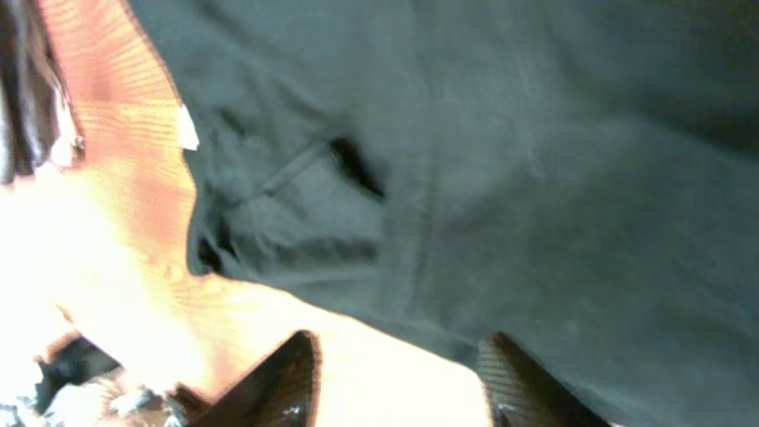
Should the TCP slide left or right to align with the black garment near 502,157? right
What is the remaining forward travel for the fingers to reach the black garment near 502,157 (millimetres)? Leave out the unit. 94
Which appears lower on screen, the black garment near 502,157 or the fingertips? the fingertips
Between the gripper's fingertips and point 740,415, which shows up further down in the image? point 740,415
